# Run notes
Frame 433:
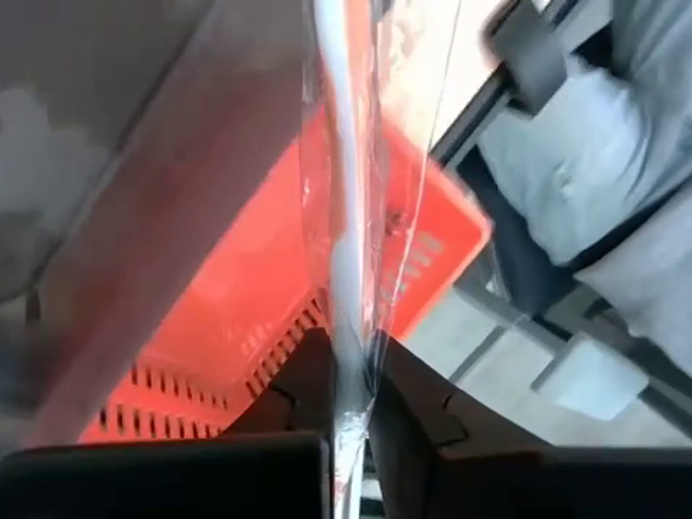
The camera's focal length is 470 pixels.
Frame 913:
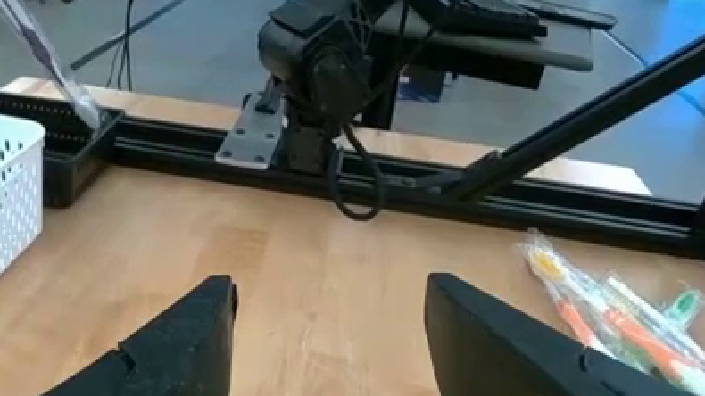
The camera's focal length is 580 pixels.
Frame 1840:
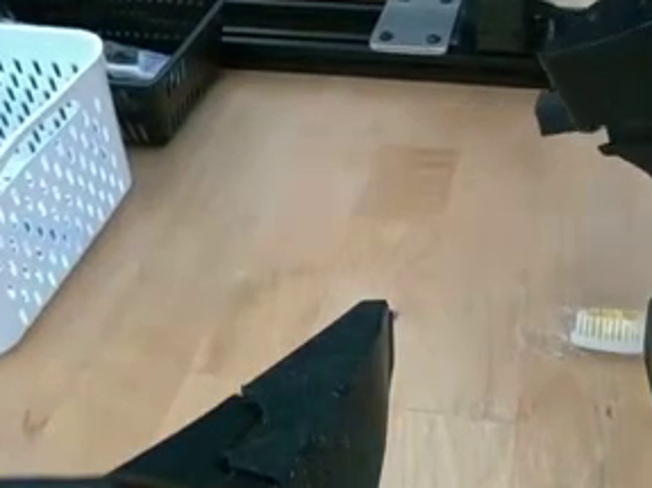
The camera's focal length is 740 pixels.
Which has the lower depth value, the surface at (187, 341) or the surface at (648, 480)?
The surface at (648, 480)
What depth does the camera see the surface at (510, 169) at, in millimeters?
389 millimeters
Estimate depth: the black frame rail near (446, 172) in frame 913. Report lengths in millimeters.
534 millimeters
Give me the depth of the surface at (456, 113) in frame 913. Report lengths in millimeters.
2938 millimeters
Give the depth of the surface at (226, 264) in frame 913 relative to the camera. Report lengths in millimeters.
422 millimeters
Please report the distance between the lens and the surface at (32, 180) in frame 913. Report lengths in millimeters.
378 millimeters
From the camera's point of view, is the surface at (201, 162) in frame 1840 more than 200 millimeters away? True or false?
True
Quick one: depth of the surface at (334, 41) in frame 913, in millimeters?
468 millimeters
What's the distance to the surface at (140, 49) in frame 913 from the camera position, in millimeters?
3140 millimeters
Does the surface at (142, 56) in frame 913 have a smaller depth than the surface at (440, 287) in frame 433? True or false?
False
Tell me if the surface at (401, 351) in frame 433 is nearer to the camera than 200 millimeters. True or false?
True
